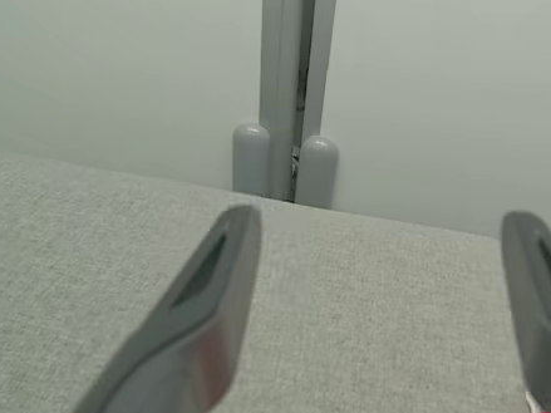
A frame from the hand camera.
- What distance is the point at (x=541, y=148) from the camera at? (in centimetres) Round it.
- I'd estimate 56 cm.
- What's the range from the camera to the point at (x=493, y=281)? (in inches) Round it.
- About 12 in from the camera.
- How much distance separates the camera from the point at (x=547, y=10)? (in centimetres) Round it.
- Around 48 cm.
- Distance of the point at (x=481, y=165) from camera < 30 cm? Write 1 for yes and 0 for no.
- 0
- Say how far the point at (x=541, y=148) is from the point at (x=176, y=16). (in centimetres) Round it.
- They're about 37 cm apart.
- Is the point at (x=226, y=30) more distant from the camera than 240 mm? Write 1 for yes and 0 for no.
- 1
